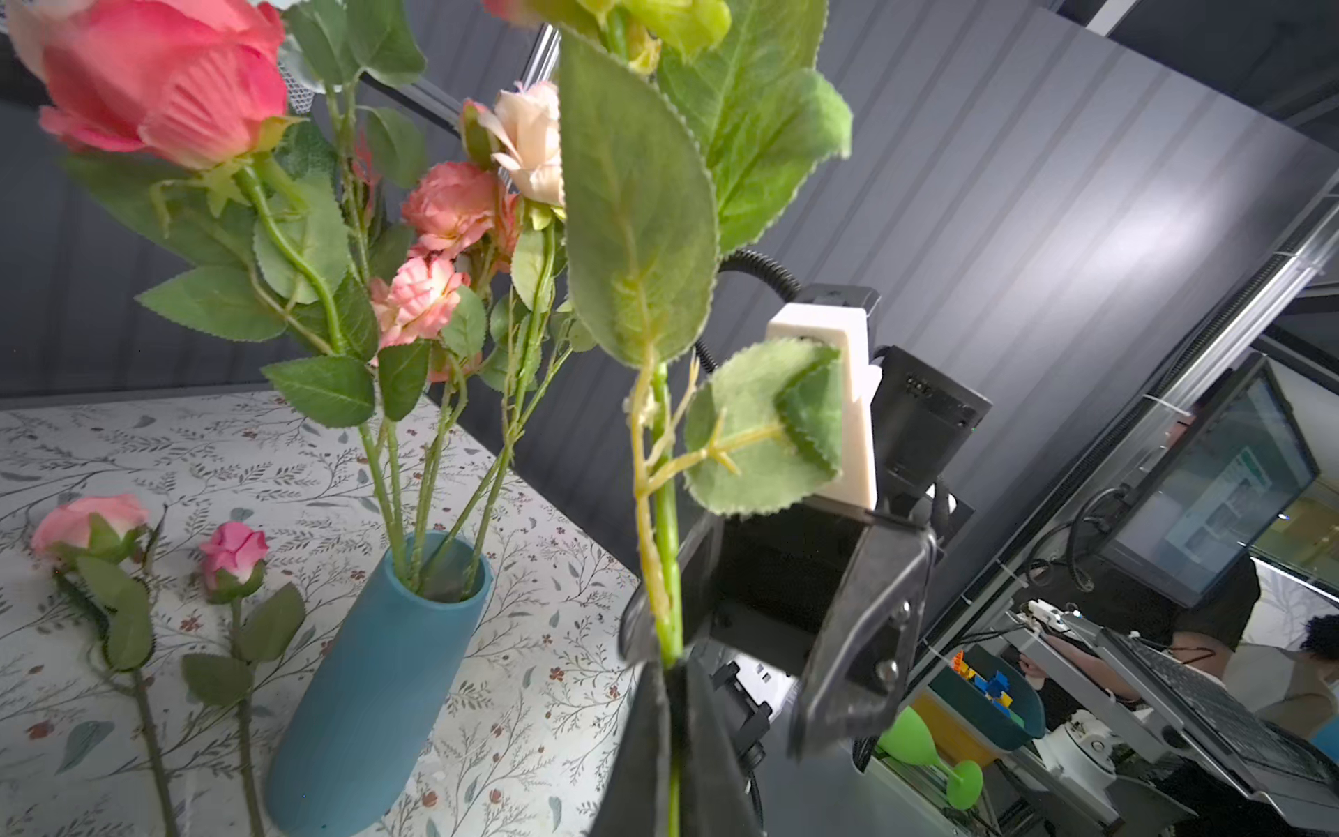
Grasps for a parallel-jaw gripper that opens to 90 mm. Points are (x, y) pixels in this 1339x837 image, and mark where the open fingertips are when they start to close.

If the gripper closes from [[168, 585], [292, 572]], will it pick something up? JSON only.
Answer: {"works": true}

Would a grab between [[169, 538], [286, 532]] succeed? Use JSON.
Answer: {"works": false, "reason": "slips"}

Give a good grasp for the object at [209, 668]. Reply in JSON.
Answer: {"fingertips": [[168, 589], [293, 573]]}

